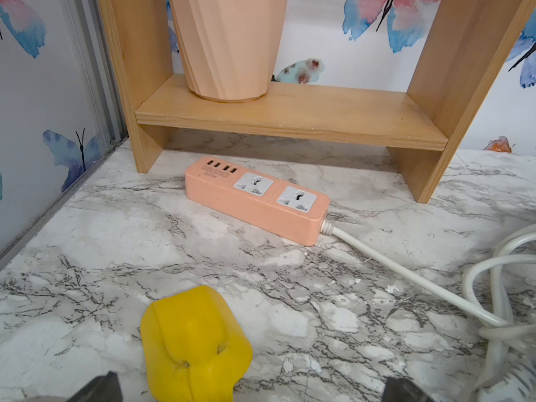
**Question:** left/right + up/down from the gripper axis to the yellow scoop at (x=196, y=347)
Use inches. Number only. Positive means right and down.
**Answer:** [-1.3, 2.1]

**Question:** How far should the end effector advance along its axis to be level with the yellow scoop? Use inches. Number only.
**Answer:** 2.6

